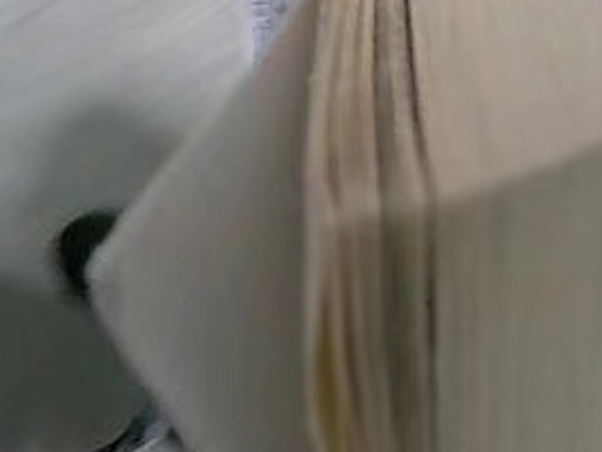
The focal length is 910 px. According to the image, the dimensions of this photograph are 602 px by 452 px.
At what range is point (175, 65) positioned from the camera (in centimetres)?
64.2

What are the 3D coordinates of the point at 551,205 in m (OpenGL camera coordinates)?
(0.016, 0.001, -0.057)

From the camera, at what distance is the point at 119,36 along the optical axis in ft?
2.099

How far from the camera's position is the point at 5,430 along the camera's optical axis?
1.083 ft

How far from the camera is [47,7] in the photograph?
0.639 m

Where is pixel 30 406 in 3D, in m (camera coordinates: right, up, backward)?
(-0.097, -0.066, -0.338)

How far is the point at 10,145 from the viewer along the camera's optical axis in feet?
2.155

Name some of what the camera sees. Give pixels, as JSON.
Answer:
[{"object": "paperback book", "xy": [574, 303]}]

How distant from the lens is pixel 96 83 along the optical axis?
0.645 m

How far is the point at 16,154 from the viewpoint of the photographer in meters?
0.658

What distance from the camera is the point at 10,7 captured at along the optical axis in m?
0.642
